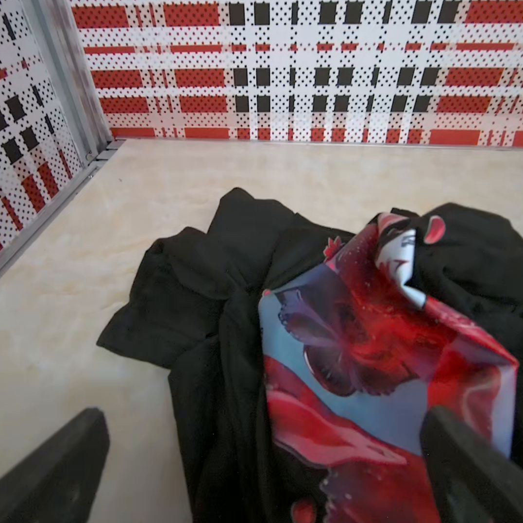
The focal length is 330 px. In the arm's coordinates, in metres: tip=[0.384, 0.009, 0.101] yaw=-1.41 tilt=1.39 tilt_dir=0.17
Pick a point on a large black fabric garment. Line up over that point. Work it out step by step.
Large black fabric garment: at (221, 264)
Spot straight below the gripper: (267, 495)
Gap right in the picture ≈ -0.028 m
Gap up in the picture ≈ 0.120 m
Picture right, in the arm's axes = (cos(yaw), sin(yaw)) = (cos(-1.41), sin(-1.41)) = (0.160, -0.987)
Picture up, in the arm's axes = (-sin(yaw), cos(yaw)) = (0.987, 0.160)
Move = gap right × picture right + gap up × picture up = -0.028 × (0.160, -0.987) + 0.120 × (0.987, 0.160) = (0.114, 0.047) m
Target = tip + move = (0.384, 0.009) + (0.114, 0.047) = (0.498, 0.056) m
Length of the move = √(0.114² + 0.047²) = 0.123 m
Lined up before the move (within 0.02 m)? 0.123 ≥ 0.02, so no
